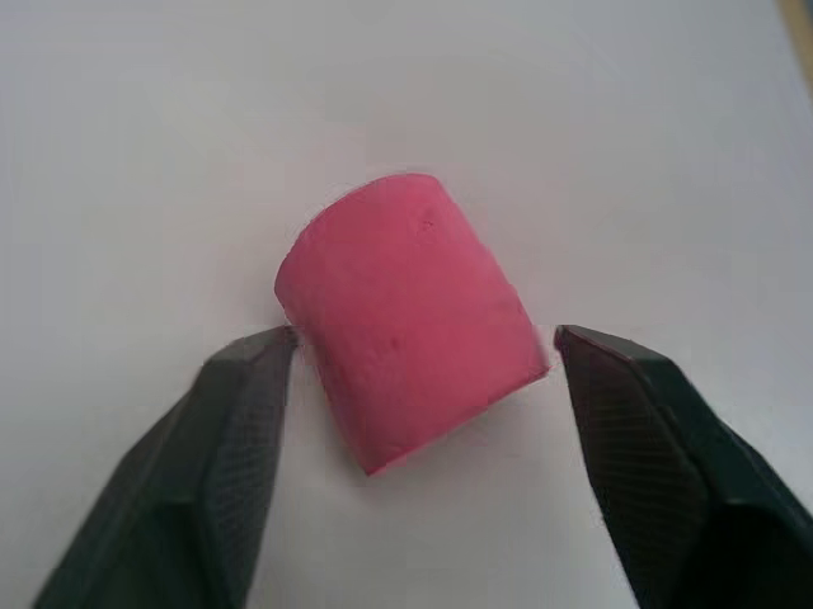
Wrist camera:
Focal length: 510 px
For the pink cylinder at pixel (x=409, y=317), the width is 4 cm.
